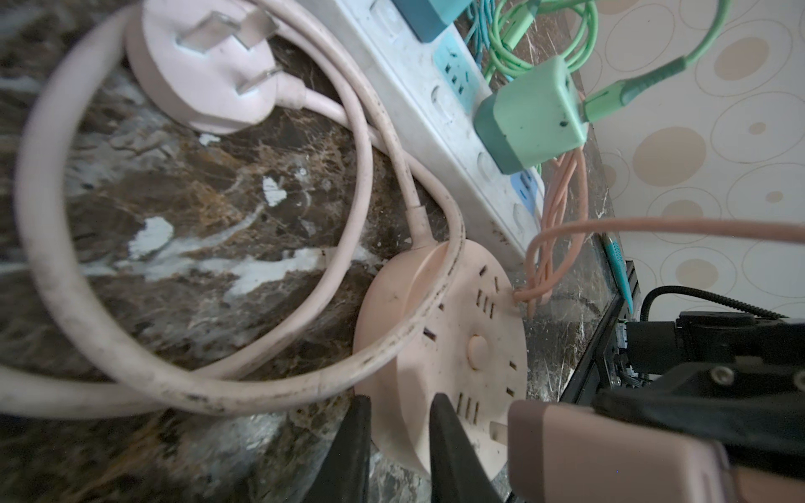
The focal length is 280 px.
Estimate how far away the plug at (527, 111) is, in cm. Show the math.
True size ≈ 4.3 cm
Edge pixels: (513, 80), (549, 159)
Size in pixels = √((549 - 513)² + (159 - 80)²) = 87 px
Depth = focal length × true size / size in pixels = 280 × 4.3 / 87 = 13.8 cm
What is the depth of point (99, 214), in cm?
7.4
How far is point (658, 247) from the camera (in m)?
0.585
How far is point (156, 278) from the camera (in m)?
0.080
